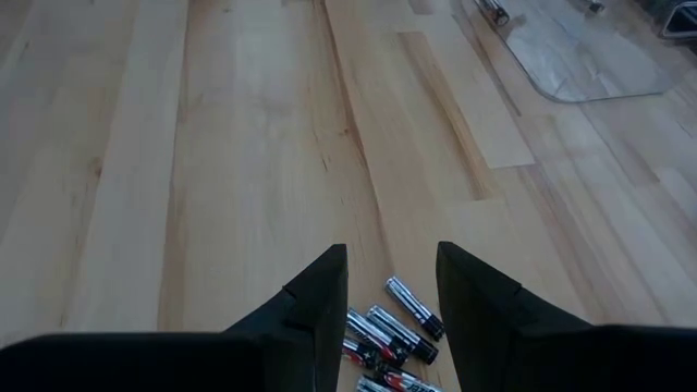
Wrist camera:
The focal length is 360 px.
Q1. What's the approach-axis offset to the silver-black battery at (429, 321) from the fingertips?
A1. 6.7 centimetres

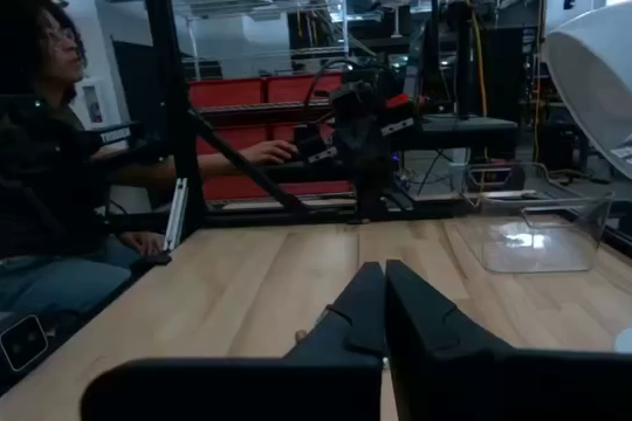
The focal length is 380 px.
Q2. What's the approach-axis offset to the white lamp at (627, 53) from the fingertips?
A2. 14.1 centimetres

